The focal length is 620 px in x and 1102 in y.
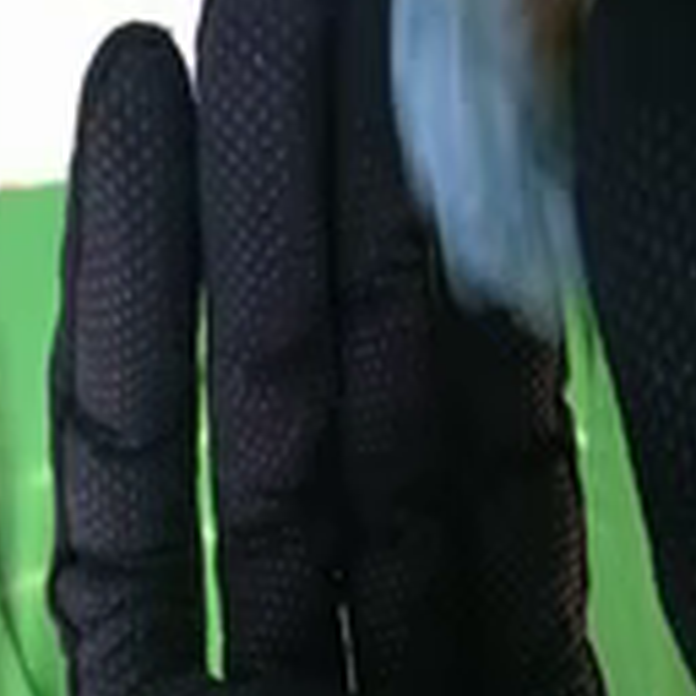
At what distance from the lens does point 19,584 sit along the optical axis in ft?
4.000

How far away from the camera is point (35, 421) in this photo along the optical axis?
1.200 metres

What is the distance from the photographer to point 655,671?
1.413 metres

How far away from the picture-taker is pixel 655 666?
1.412 meters

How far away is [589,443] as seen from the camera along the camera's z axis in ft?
4.349

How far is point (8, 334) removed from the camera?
3.898 ft

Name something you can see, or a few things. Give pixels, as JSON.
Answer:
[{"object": "blurred pale-blue flower", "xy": [481, 122]}]

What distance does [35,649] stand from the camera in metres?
1.233
